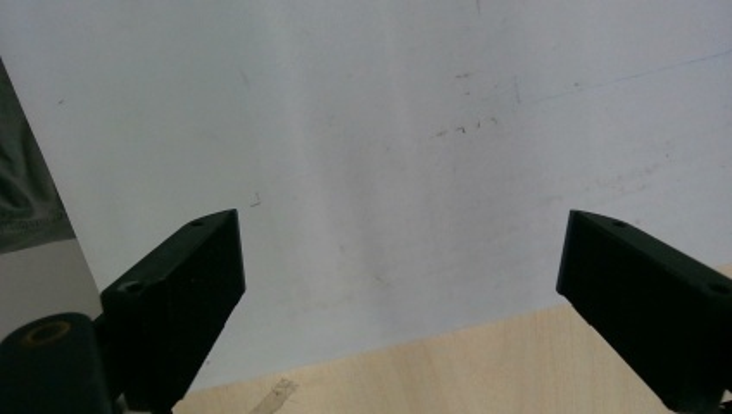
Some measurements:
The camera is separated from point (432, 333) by 25 centimeters.
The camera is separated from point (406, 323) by 24 centimeters.
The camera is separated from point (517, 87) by 21 centimeters.
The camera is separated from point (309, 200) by 22 centimeters.
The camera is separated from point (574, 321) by 26 centimeters.
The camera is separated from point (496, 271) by 24 centimeters.
